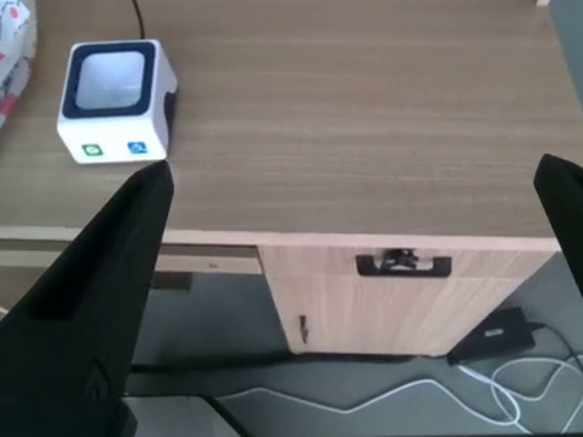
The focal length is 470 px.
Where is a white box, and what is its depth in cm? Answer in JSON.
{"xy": [119, 104], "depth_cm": 44.9}
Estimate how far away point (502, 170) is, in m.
0.479
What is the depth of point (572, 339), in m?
1.117
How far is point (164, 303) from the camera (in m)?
1.126
